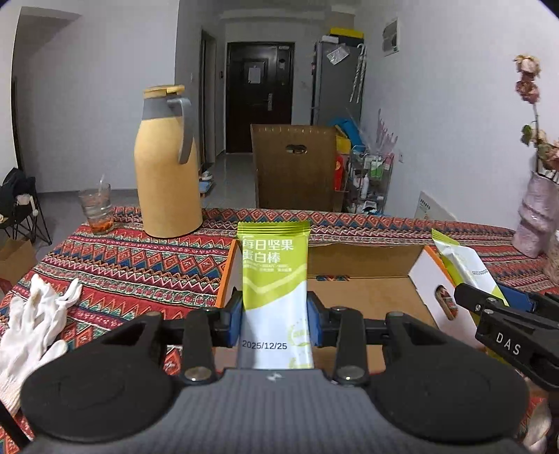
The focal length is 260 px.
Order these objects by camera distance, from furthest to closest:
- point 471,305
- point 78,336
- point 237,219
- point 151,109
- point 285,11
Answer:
1. point 285,11
2. point 237,219
3. point 151,109
4. point 78,336
5. point 471,305

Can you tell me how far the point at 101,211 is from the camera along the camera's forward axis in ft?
1.658

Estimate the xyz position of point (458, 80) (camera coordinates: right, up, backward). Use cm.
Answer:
(95.1, 79.8, -93.6)

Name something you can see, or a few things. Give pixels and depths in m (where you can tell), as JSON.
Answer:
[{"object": "patterned tablecloth", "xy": [133, 265], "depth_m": 0.431}, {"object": "glass", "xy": [96, 208]}, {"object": "open orange cardboard box", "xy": [367, 293], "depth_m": 0.397}, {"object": "yellow thermos jug", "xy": [168, 168], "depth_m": 0.461}, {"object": "brown chair", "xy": [295, 168], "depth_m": 1.125}]

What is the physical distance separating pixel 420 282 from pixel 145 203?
0.548 metres

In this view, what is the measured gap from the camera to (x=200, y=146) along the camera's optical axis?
335.2cm

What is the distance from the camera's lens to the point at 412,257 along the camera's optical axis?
41.2 cm

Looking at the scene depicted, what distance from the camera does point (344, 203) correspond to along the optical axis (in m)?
2.138

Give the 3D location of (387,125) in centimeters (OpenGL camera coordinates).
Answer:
(96.1, 92.7, -197.4)

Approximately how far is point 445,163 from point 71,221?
10.670 feet

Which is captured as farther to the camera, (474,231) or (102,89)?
(102,89)

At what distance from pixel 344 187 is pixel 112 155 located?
2530 mm

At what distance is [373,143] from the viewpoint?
7.603 feet

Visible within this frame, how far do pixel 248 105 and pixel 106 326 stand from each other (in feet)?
15.379

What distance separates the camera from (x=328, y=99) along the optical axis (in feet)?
8.662

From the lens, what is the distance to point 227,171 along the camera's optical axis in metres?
3.650

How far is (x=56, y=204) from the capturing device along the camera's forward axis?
99.71 inches

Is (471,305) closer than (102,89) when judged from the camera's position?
Yes
